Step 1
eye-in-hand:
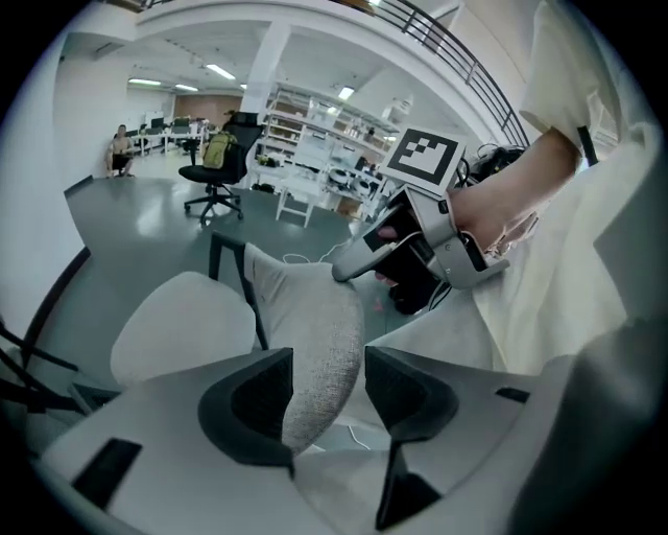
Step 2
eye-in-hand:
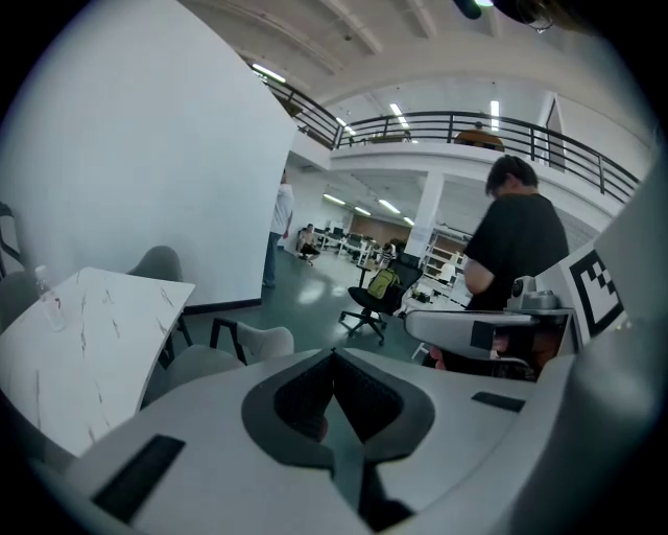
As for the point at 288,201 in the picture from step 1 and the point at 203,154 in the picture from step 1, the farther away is the point at 288,201 in the picture from step 1.
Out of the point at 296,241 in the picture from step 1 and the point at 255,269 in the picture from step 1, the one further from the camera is the point at 296,241 in the picture from step 1.
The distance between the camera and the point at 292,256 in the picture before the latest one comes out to 1.39 metres.
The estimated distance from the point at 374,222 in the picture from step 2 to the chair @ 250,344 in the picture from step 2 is 5.65 metres.
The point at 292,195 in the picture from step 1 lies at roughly 2.39 metres from the camera.
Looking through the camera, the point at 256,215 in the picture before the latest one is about 1.65 metres away.
